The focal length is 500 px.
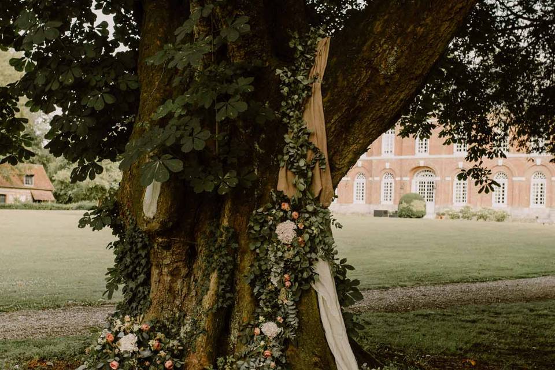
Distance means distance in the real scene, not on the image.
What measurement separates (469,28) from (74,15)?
226 inches

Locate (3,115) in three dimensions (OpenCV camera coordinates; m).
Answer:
(-3.54, -0.89, 6.41)

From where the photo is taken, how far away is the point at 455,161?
42.1m

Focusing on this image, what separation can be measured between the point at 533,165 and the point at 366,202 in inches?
548

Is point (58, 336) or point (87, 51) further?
point (58, 336)

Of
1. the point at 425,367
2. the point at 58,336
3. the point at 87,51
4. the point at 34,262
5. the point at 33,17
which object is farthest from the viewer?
the point at 34,262

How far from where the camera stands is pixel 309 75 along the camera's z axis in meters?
4.21

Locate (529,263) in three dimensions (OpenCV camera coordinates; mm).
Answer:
(8160, 2533, 16016)

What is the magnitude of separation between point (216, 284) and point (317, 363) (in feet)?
3.44

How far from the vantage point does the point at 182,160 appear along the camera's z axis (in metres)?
3.84

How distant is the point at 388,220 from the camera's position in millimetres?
35031

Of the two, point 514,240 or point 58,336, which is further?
point 514,240

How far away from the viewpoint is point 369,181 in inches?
1786

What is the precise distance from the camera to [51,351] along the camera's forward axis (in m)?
5.88

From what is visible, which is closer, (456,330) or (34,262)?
(456,330)

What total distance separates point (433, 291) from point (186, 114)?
8.89 metres

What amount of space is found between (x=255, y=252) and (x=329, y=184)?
846mm

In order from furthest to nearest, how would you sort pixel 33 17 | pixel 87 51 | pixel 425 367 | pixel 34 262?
1. pixel 34 262
2. pixel 425 367
3. pixel 87 51
4. pixel 33 17

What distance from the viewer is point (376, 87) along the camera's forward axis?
12.9ft

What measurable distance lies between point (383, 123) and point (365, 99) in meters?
0.27

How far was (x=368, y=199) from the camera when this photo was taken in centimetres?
4528

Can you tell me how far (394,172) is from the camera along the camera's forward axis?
146ft

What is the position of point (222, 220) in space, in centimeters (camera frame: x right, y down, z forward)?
(-48, 31, 428)
